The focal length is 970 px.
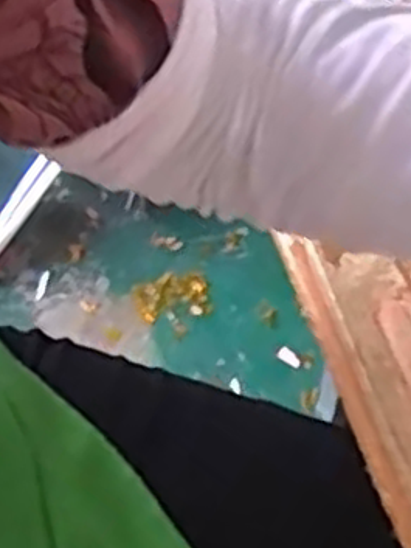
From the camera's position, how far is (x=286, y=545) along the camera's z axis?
0.566 meters

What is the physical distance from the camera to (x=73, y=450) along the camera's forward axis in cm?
50.1

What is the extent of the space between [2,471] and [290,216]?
226 millimetres

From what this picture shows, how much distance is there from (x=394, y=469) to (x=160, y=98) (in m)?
0.237

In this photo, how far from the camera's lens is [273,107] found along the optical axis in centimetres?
29.9

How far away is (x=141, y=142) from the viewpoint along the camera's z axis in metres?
0.311

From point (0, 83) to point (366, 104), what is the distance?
4.20 inches

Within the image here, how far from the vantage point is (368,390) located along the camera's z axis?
469 millimetres

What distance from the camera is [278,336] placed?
1261mm

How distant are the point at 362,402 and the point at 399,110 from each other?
0.226m

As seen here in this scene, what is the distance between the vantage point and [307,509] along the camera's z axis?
560 mm

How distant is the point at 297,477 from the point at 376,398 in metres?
0.117

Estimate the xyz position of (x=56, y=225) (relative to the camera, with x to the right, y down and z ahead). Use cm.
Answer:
(-20.7, -6.8, 135.3)

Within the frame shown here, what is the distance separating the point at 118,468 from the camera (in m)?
0.507

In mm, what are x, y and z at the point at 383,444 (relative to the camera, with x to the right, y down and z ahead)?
(84, 79, 462)

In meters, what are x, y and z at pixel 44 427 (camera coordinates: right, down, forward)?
(-0.081, 0.077, 0.504)

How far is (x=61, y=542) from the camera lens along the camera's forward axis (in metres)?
0.477

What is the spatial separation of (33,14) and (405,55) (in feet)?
0.356
